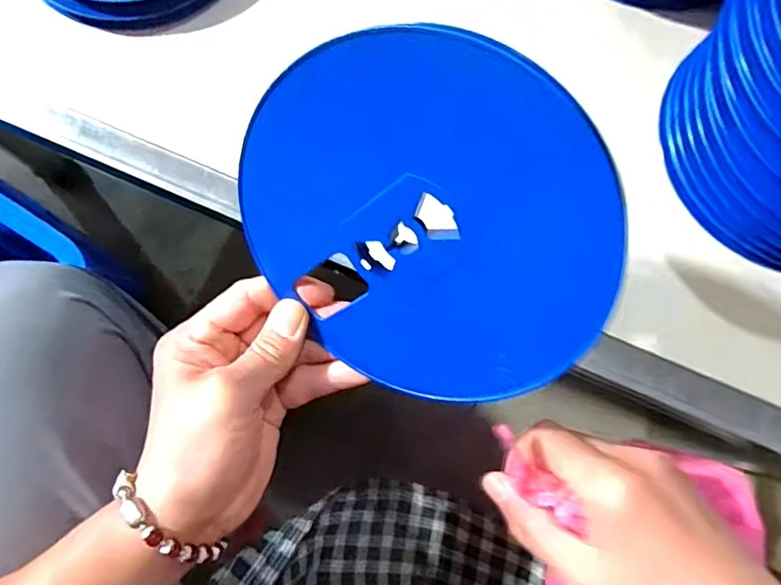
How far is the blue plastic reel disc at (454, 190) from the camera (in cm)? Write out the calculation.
Opposite edges: (239, 212), (625, 212)
Real size ≈ 17.1 cm
Apparent size = 625 - 239 = 386 px
Focal length ≈ 550 px
Depth = focal length * real size / apparent size = 550 * 17.1 / 386 = 24.4 cm
